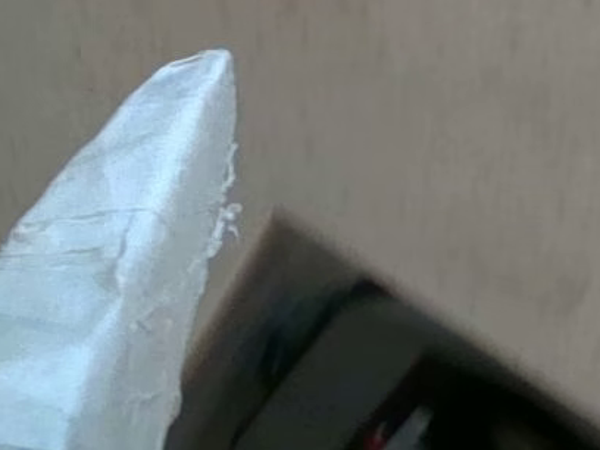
The estimated depth of point (47, 34) from the camera is 36 cm.
In this image, the depth of point (50, 96) is roughly 36 cm.
Seen from the camera, point (41, 141) lies at a depth of 37 cm.
The camera's distance to point (300, 202) comes out to 35 cm.
